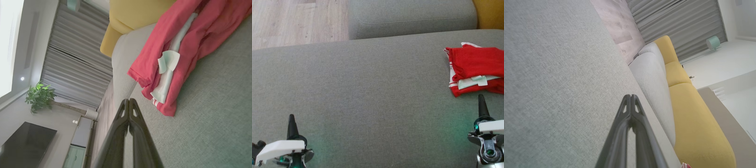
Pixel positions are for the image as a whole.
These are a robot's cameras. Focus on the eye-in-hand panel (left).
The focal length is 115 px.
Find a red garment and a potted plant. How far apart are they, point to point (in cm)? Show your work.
Red garment: pixel (188, 39), depth ≈ 15.4 cm
Potted plant: pixel (38, 96), depth ≈ 290.9 cm
Offset in the image plane ≈ 237.8 cm
Depth offset = 290.9 - 15.4 = 275.5 cm
Distance = √(offset in the image plane² + depth offset²) = √(237.8² + 275.5²) = 363.9 cm
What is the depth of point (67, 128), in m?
2.973
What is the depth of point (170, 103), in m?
0.178
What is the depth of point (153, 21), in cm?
68.5
